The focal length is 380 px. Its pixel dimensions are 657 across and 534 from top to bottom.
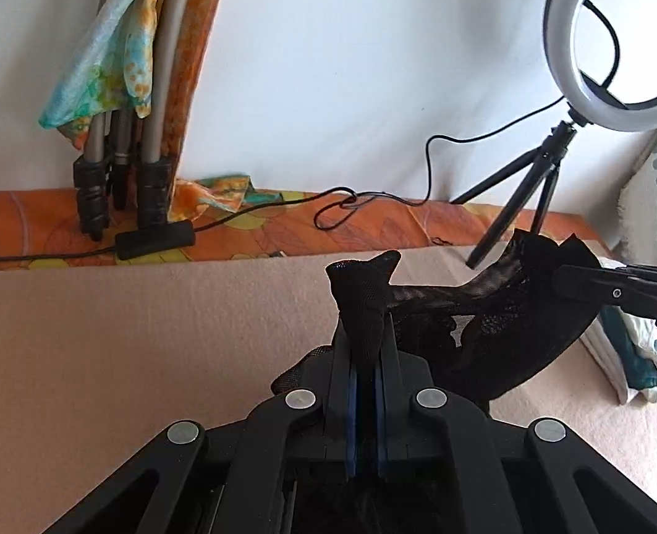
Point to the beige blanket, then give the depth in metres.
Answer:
(94, 358), 0.221 metres

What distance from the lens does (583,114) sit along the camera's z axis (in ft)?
1.058

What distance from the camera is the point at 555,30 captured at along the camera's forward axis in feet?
0.829

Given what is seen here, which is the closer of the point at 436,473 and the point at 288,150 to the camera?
the point at 436,473

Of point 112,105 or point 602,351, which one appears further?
point 602,351

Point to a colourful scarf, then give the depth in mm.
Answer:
(143, 63), 184 mm

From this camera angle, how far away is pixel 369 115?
367 mm

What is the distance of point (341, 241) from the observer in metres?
0.387

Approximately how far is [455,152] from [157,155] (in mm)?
360

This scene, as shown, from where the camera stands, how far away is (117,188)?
0.290 metres

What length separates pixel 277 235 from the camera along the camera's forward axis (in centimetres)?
35.9

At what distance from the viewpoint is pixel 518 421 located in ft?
0.979

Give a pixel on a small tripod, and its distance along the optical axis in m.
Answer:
[551, 150], 0.374 m

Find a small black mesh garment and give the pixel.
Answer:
[471, 328]

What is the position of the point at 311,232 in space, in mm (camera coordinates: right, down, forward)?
(-18, -35, 380)

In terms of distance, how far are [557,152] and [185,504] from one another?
1.529 ft

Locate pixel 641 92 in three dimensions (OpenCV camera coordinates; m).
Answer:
(0.583, -0.313, 0.466)

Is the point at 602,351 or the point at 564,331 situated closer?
the point at 564,331

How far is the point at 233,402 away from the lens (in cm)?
24.1

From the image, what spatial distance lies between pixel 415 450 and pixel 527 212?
0.668 m

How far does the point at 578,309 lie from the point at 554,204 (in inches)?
24.14
